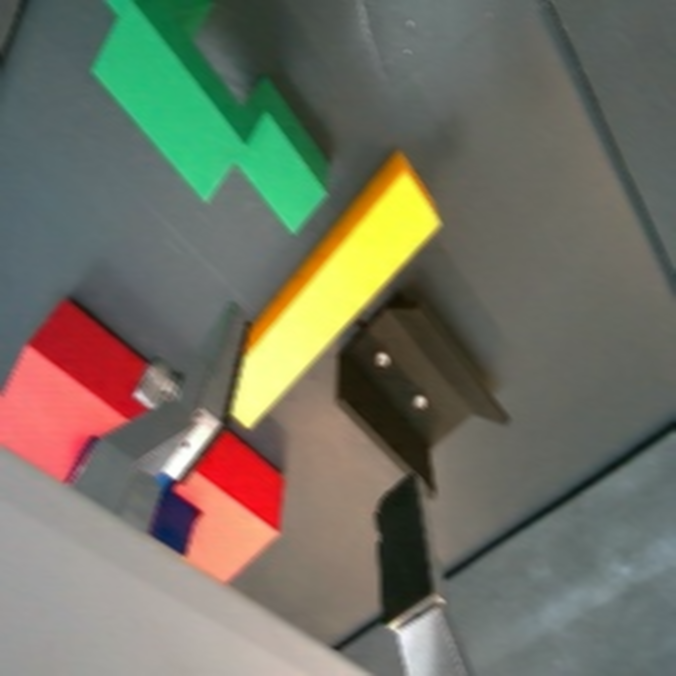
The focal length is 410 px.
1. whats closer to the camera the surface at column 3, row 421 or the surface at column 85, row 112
the surface at column 85, row 112
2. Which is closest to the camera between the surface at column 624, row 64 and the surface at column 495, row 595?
the surface at column 624, row 64
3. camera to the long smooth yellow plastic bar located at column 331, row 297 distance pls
0.293 m
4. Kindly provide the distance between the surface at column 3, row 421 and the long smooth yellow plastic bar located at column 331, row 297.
0.267 m
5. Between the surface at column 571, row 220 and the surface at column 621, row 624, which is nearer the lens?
the surface at column 571, row 220
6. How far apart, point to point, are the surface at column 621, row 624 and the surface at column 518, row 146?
0.370 m
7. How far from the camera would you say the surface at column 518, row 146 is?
0.285 m
